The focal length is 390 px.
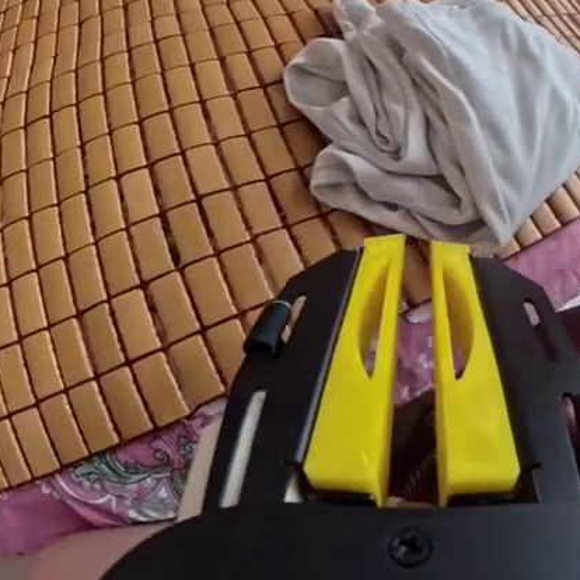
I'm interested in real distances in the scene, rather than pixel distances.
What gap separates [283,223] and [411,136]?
120 mm

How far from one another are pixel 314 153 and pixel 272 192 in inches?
1.98

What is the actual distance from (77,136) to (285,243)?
0.728 feet

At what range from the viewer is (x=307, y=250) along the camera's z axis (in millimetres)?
300

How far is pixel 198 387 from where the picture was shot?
0.276 meters

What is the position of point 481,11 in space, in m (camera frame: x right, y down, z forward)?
(0.164, -0.264, 0.281)

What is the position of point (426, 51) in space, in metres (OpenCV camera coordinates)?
(0.100, -0.193, 0.267)

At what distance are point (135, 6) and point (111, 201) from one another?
256 mm

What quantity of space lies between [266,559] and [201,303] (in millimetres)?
246

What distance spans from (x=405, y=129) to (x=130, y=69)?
0.279 metres

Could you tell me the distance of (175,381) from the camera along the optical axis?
27.9cm

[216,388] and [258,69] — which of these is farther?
[258,69]

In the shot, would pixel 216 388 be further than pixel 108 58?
No

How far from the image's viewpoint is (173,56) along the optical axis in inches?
13.94

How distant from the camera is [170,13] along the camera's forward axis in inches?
14.75

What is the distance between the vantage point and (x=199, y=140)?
32.6cm

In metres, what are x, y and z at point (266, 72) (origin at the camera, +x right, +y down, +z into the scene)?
(-0.033, -0.203, 0.348)

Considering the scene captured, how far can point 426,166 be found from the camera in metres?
0.280

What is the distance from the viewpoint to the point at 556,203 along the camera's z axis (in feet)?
0.999

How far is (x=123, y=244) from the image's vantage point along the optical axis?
304mm
